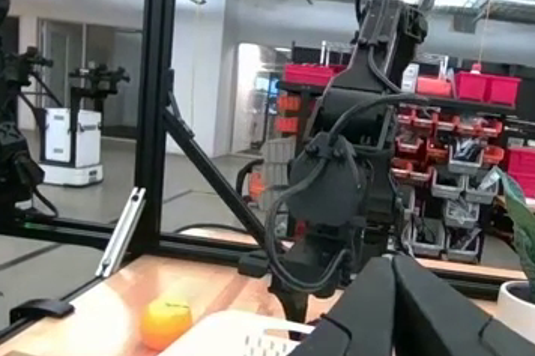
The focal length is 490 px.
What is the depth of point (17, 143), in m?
0.773
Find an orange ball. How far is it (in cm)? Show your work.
Pixel: (167, 317)
Edge pixels: (142, 339), (185, 302)
Span in pixels = √((185 - 142)² + (339 - 302)²) = 57 px
Real span ≈ 5.5 cm
Distance = focal length · real span / span in pixels = 490 · 5.5 / 57 = 47.3 cm
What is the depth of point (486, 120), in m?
2.263
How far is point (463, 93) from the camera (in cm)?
231.3
